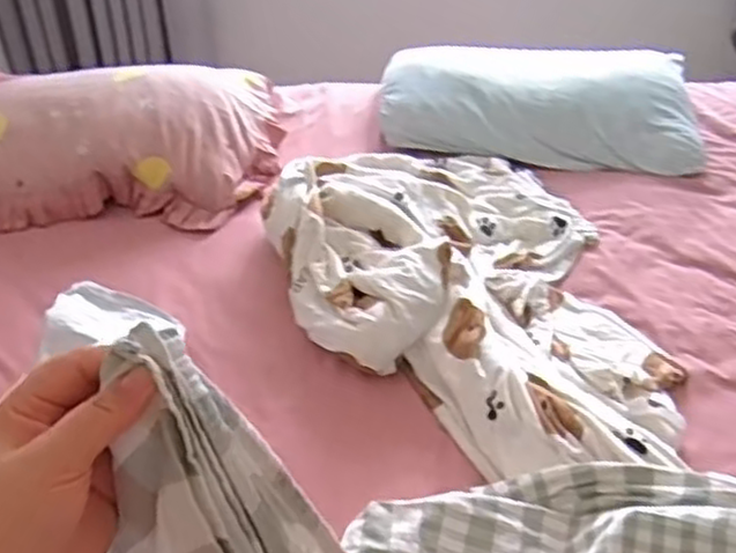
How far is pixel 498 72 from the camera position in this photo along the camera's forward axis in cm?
174.2

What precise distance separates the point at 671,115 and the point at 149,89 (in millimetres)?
1046

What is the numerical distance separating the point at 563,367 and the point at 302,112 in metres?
0.86

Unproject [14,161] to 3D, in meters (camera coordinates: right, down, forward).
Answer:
(-0.636, -0.207, 1.445)

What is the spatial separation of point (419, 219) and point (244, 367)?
15.19 inches

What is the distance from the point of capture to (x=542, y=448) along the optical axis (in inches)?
40.31

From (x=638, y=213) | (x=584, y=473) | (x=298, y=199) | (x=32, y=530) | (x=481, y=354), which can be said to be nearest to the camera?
(x=32, y=530)

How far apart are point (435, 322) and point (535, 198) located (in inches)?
16.68

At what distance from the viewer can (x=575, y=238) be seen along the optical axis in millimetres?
1435

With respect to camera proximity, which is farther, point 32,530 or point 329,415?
point 329,415

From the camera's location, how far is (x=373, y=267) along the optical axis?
1.22m

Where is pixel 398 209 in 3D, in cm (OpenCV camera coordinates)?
(4.9, -10.9, 131.9)

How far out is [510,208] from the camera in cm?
147.8

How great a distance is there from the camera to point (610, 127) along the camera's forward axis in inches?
63.42

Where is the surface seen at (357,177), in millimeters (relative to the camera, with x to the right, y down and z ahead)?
(-18, -172, 1403)

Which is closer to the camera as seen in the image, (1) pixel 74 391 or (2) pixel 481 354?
(1) pixel 74 391

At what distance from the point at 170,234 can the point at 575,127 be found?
0.83 metres

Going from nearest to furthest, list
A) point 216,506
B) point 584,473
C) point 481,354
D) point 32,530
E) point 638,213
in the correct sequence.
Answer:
1. point 32,530
2. point 216,506
3. point 584,473
4. point 481,354
5. point 638,213

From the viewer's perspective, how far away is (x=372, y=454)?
1.08 m

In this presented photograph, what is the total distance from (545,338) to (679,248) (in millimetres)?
387

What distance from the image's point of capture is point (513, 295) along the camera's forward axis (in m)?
1.27

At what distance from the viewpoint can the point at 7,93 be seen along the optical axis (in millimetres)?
1517

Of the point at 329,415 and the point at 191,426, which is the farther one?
the point at 329,415
